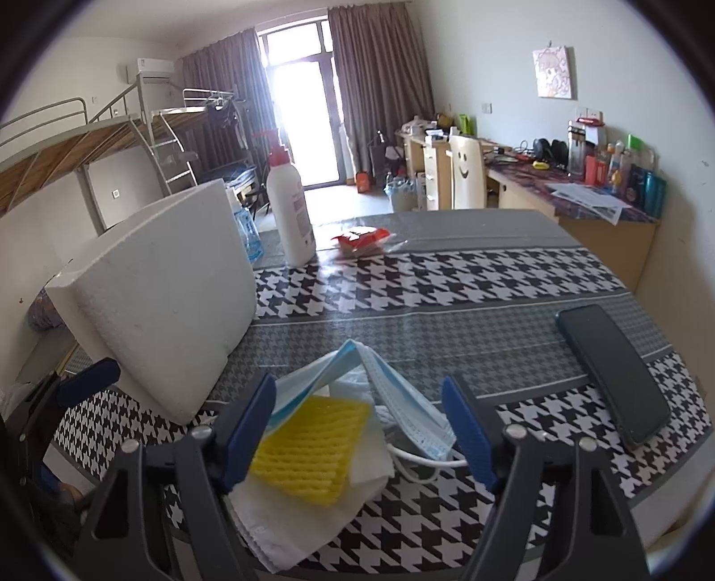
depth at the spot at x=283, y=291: 34.1 cm
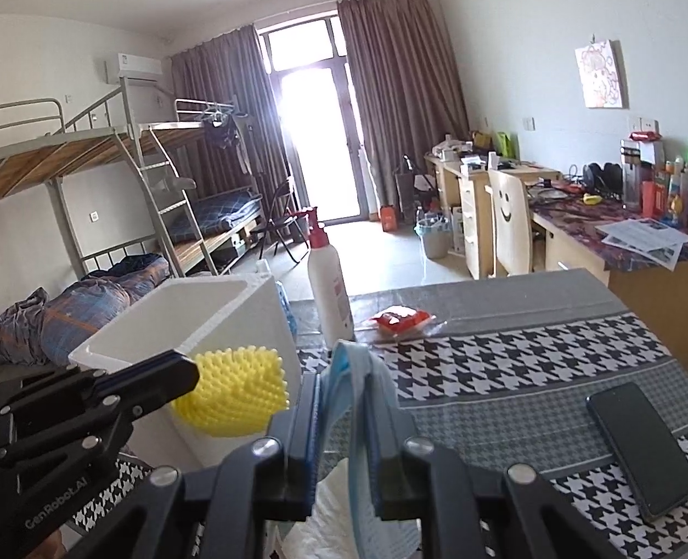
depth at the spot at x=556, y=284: 50.8 cm
